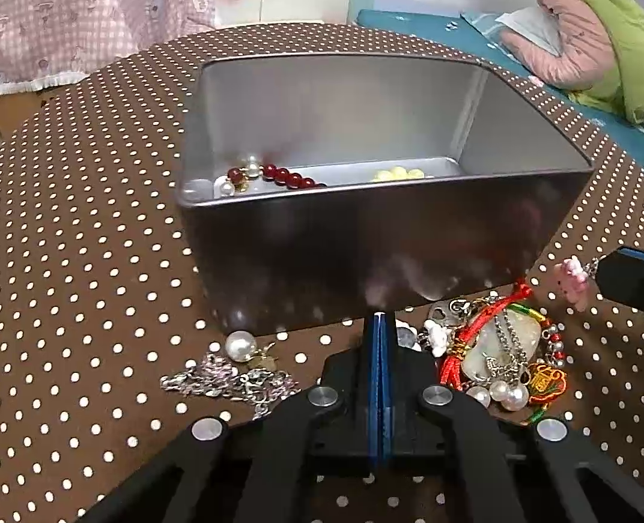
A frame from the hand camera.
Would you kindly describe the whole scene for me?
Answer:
A black gripper is in the foreground, above a brown cloth with white polka dots. An open rectangular container holds a few beaded pieces, while a silver-coloured chain and a colourful tangle of jewellery lie in front of it. Behind the table are pink checked fabric on the left and soft pink, green and blue items on the right.
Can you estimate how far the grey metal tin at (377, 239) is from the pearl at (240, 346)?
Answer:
About 6.1 centimeters
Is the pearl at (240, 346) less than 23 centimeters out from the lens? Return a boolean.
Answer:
True
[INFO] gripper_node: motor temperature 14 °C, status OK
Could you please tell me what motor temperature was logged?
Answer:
14 °C
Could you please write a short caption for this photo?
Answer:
A robot gripper reaches towards tangled jewellery beside an open container on a polka-dot cloth.
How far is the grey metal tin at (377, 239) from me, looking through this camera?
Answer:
About 10.8 centimeters
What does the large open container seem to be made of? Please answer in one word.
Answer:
Metal
